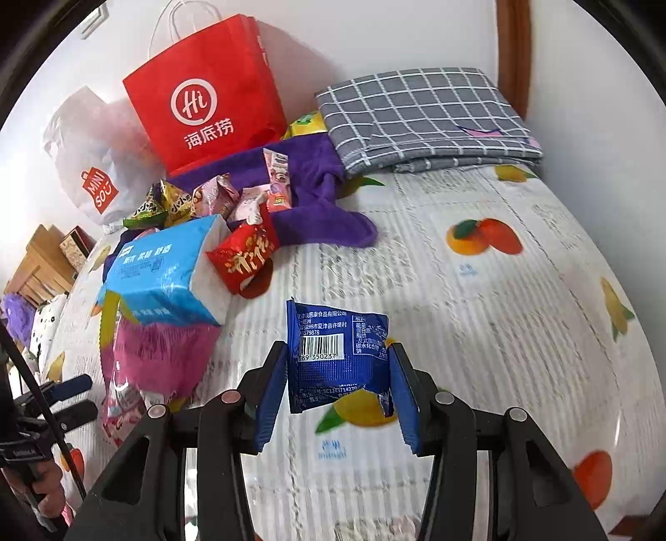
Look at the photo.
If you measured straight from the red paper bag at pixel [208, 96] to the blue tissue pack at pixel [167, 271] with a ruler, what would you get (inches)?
They're about 11.7 inches apart.
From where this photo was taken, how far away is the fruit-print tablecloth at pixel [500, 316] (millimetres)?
About 165 millimetres.
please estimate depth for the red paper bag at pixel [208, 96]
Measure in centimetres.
Maybe 27.3 centimetres.
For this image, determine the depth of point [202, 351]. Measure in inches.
About 7.1 inches from the camera.
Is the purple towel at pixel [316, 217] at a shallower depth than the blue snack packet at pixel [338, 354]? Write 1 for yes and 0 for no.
0
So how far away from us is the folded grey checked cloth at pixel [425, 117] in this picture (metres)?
0.319 metres, roughly.
